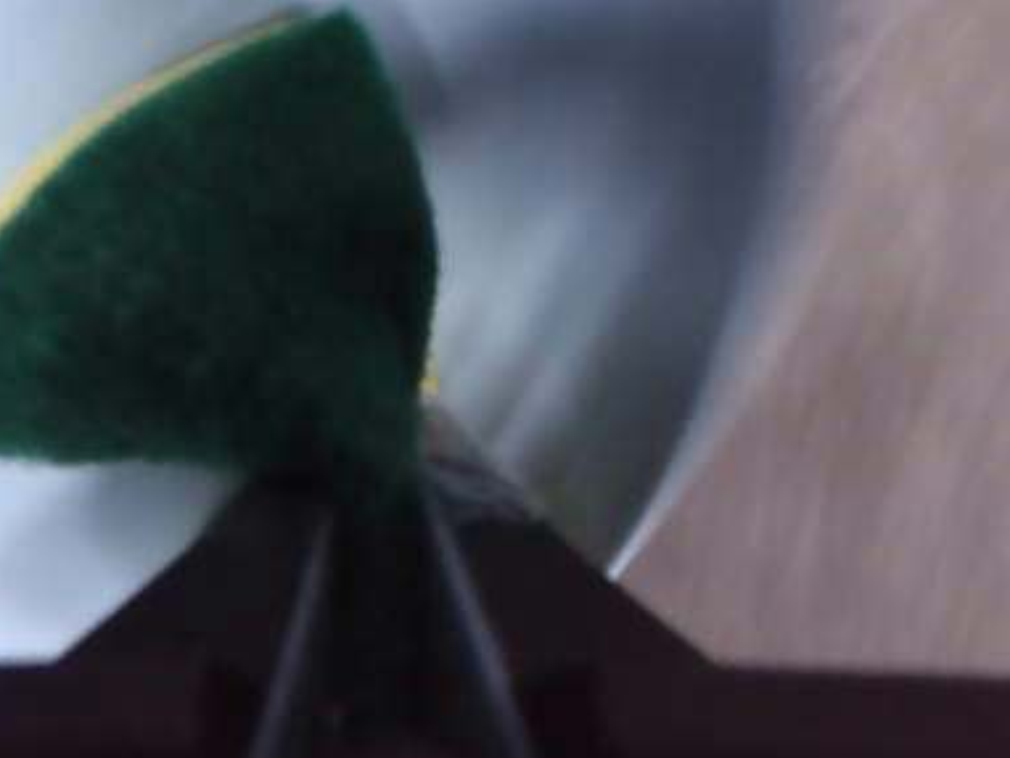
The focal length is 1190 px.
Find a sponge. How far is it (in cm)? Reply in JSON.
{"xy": [199, 286], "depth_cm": 12.9}
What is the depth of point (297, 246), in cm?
13.1
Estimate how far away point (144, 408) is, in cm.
12.9
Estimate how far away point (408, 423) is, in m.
0.117
